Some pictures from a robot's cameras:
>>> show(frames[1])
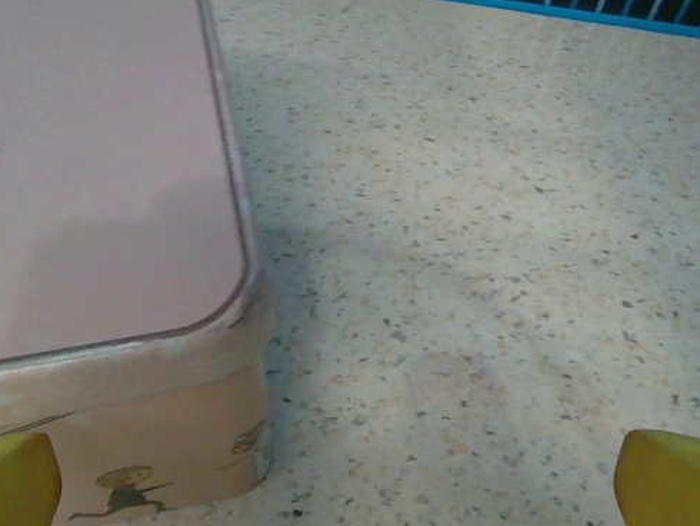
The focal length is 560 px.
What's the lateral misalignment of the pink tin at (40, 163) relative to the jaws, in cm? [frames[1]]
left by 7 centimeters
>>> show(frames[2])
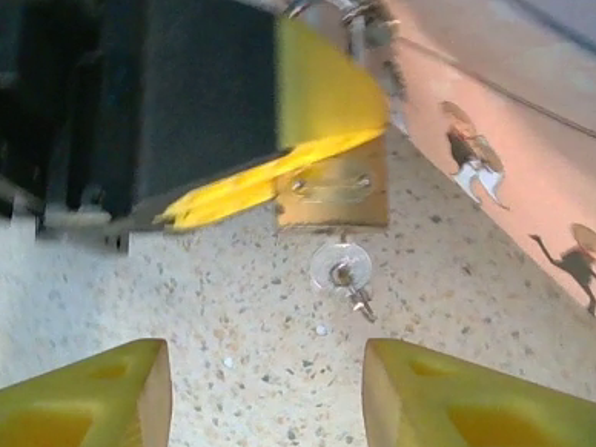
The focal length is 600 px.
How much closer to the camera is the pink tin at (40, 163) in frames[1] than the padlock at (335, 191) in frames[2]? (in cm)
3 centimeters
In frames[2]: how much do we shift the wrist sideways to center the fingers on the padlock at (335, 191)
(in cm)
right by 2 centimeters
